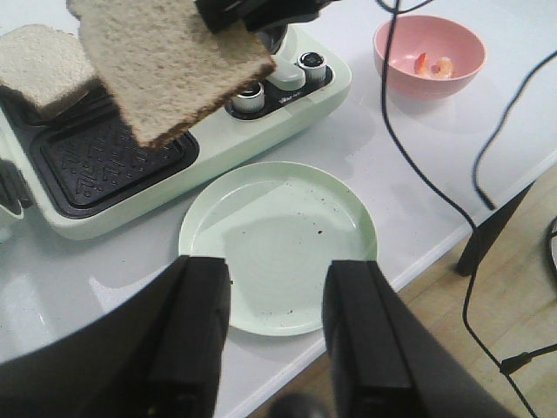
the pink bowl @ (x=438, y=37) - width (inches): 5
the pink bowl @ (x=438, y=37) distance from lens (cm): 57
